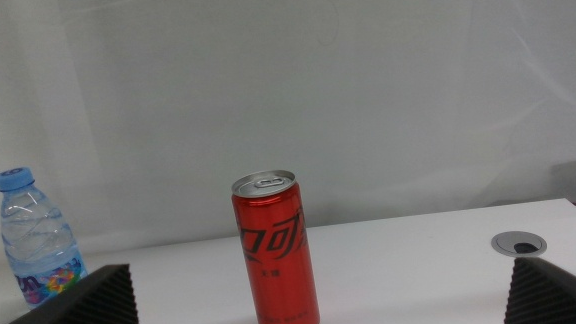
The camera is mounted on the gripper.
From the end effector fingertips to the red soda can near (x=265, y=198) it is 23 cm.
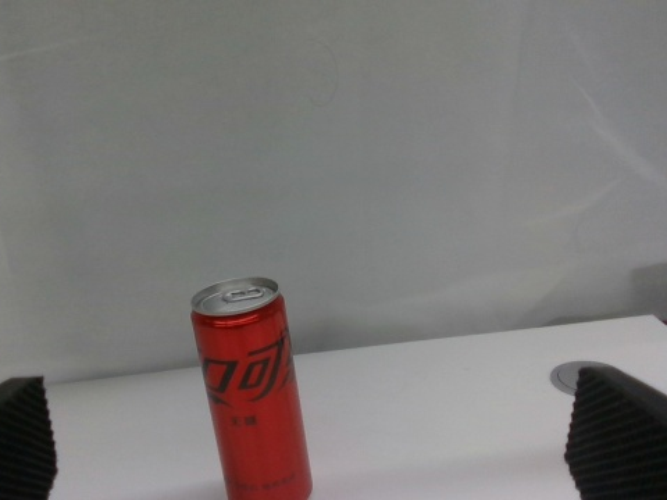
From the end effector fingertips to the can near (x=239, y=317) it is 23 cm.
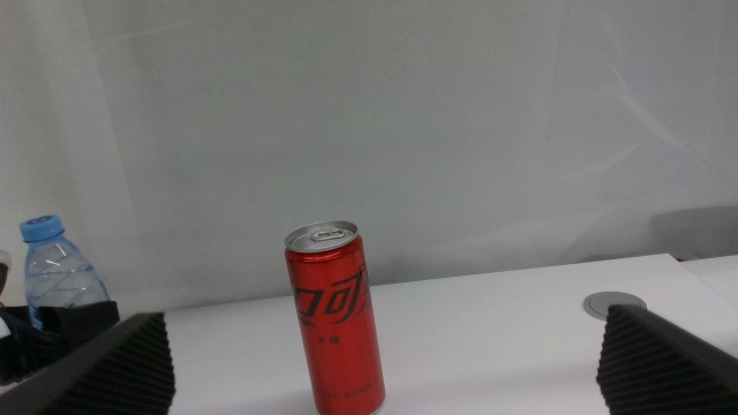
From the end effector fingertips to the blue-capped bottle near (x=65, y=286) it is 44 cm.
